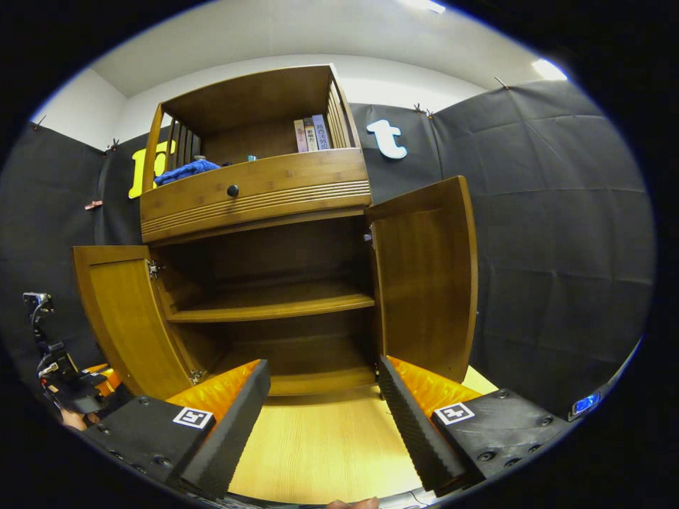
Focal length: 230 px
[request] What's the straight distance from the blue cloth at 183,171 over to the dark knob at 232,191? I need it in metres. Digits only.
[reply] 0.196
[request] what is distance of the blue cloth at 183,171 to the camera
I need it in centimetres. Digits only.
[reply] 43.0
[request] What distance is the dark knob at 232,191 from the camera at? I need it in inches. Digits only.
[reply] 15.9
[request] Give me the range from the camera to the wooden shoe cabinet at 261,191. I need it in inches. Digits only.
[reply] 16.9
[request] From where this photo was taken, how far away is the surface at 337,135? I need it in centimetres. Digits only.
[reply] 61.3
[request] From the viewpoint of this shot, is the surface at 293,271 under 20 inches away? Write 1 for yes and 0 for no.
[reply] 0
